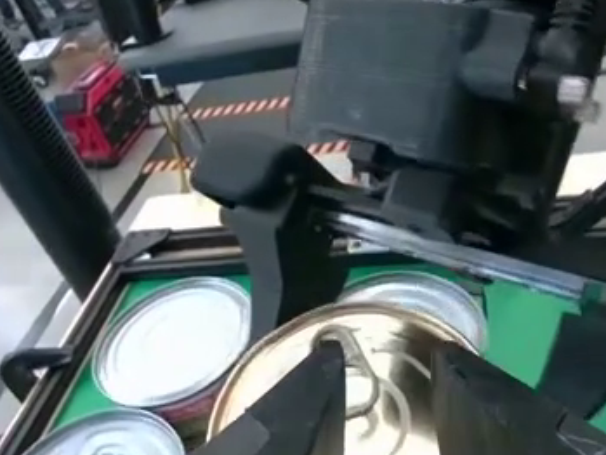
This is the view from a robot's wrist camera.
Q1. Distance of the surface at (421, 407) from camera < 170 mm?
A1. Yep

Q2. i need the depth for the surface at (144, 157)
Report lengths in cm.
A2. About 275.9 cm

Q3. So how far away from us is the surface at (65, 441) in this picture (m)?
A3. About 0.249 m

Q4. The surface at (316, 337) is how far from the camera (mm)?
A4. About 113 mm

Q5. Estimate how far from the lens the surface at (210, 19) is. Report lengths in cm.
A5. About 95.0 cm

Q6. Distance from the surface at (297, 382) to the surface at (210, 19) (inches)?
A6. About 37.4 in

